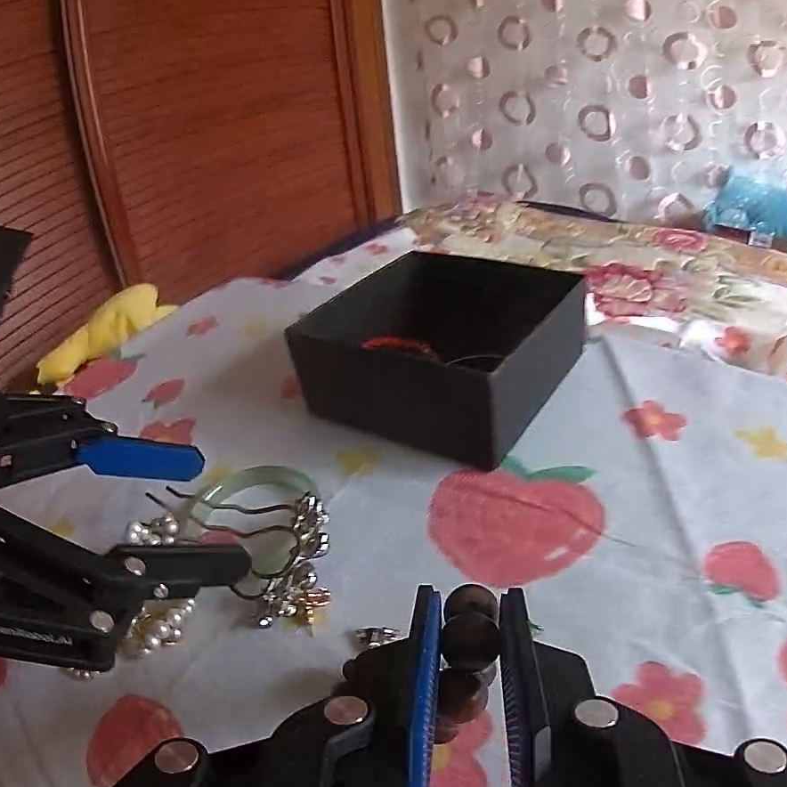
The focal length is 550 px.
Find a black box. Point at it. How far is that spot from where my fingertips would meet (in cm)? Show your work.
Where the fingertips would meet: at (474, 622), depth ≈ 12.9 cm
Black box: at (480, 310), depth ≈ 34.8 cm
Forward = object depth - fingertip depth = 34.8 - 12.9 = 21.9 cm
Right of the fingertips ≈ 0.6 cm
Down from the fingertips ≈ -14.2 cm
Straight-line distance = √(forward² + right² + down²) = √(21.9² + 0.6² + (-14.2)²) = 26.1 cm
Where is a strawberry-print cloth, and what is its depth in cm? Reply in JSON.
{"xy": [747, 535], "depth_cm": 22.6}
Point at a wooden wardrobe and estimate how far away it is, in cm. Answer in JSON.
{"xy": [139, 68], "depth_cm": 63.9}
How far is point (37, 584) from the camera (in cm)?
12.0
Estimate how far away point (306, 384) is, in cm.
29.9
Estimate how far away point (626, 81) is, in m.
1.553
